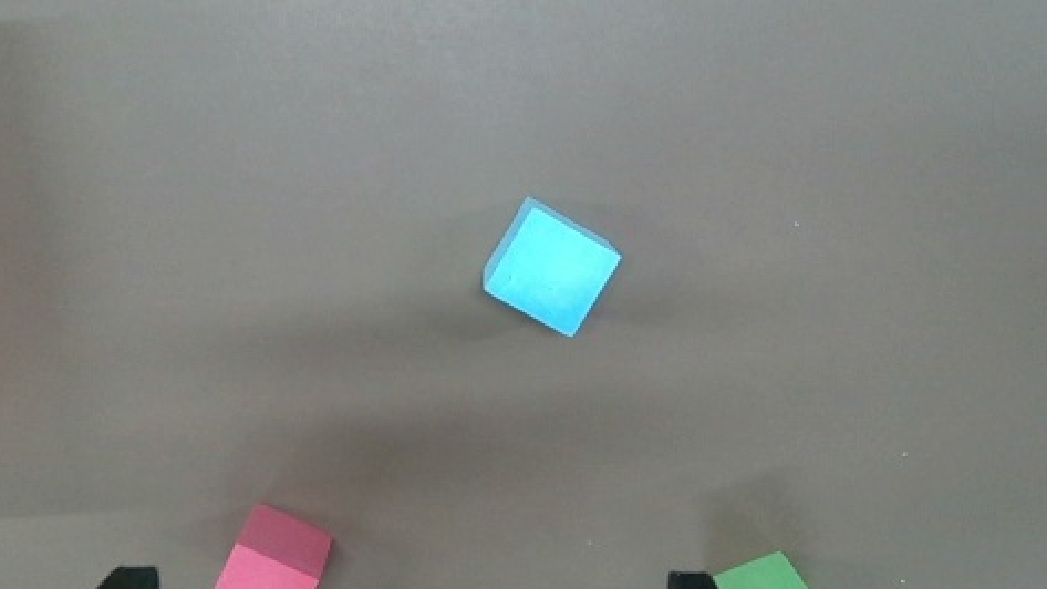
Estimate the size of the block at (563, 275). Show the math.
Actual size ≈ 6.6 cm
Opposite edges: (502, 241), (598, 295)
Size in the image = √((598 - 502)² + (295 - 241)²) = 110 px
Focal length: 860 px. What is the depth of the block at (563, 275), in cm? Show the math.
Depth = focal length × actual size / size in the image = 860 × 6.6 / 110 = 51.6 cm
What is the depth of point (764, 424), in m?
0.599
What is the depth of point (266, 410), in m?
0.592
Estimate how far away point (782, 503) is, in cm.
60.9
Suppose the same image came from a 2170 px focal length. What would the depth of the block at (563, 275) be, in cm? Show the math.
Depth = focal length × actual size / size in the image = 2170 × 6.6 / 110 = 130.2 cm
